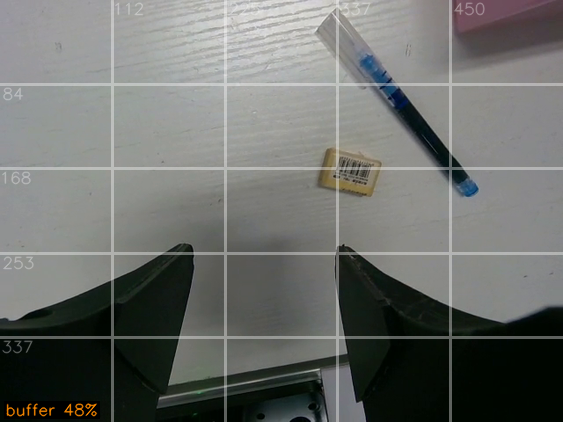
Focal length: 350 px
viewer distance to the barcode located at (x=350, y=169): 20.5 centimetres
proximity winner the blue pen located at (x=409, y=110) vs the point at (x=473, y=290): The blue pen located at (x=409, y=110)
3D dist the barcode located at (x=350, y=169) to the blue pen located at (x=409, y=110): 4.9 centimetres
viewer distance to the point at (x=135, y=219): 22.0 centimetres
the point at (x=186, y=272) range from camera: 13.9 centimetres
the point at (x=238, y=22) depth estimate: 19.0 centimetres
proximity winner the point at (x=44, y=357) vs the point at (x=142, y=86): The point at (x=44, y=357)
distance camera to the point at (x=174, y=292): 12.4 centimetres
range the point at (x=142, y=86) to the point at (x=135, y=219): 8.1 centimetres
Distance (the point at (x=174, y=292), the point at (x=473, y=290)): 22.1 centimetres
